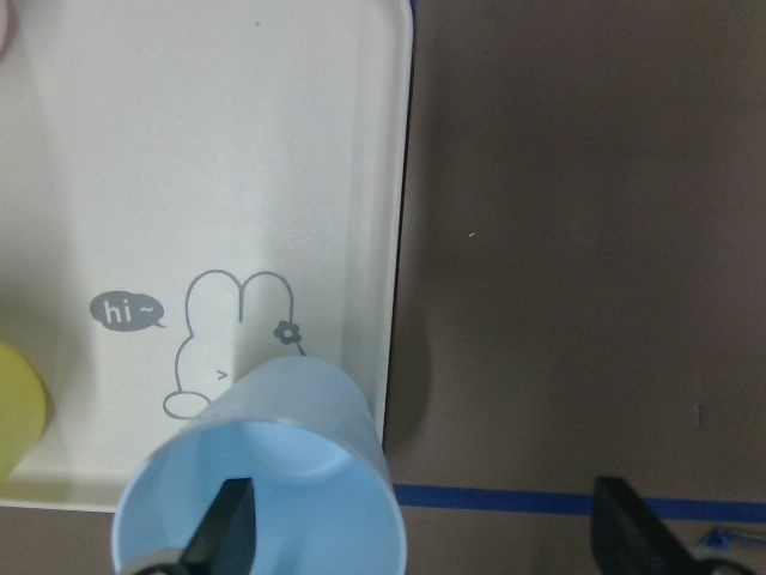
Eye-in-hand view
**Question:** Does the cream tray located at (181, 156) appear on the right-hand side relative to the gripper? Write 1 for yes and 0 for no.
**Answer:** 0

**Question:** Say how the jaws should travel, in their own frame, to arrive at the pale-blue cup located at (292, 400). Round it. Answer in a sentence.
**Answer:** To touch the pale-blue cup located at (292, 400), the robot must shift its gripper 4 centimetres to the left, 3 centimetres up and 0 centimetres forward.

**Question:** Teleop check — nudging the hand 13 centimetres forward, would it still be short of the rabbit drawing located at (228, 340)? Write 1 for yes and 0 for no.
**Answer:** 0

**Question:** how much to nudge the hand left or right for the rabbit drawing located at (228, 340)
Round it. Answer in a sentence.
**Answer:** The horizontal offset in the image from the tool tip to the rabbit drawing located at (228, 340) is 8 centimetres to the left.

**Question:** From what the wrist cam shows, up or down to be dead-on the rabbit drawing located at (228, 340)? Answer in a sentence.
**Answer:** In this camera frame, the fingers aim at the rabbit drawing located at (228, 340) once they move up.

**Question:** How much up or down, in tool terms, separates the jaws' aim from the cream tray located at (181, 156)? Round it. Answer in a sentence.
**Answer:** For the arm to point straight at the cream tray located at (181, 156), its up/down shift in the gripper's own frame is 10 centimetres up.

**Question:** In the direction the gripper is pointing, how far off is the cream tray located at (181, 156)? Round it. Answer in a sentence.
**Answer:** The along-axis distance from the fingertips to the cream tray located at (181, 156) works out to 6 centimetres.

